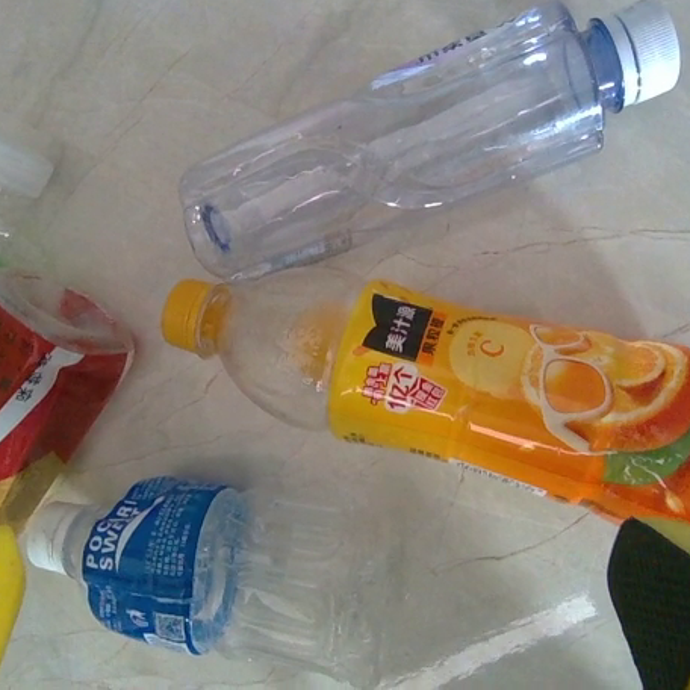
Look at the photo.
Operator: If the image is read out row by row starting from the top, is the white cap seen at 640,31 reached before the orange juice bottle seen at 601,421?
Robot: Yes.
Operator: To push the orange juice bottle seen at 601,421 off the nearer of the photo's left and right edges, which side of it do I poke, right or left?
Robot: Left.
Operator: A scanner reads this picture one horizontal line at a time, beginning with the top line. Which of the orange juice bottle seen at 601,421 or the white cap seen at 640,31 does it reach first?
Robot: The white cap.
